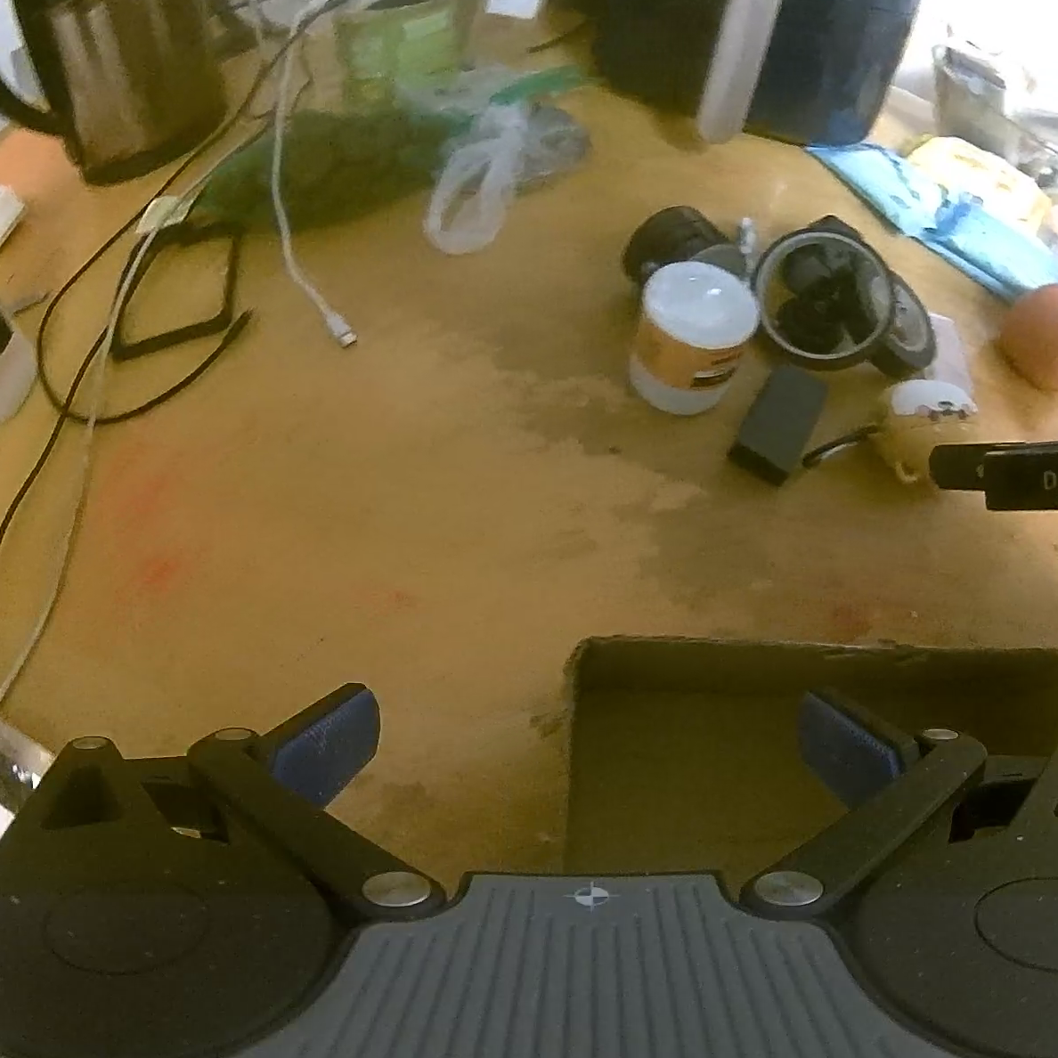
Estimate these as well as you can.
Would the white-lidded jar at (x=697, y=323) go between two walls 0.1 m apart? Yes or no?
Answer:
Yes.
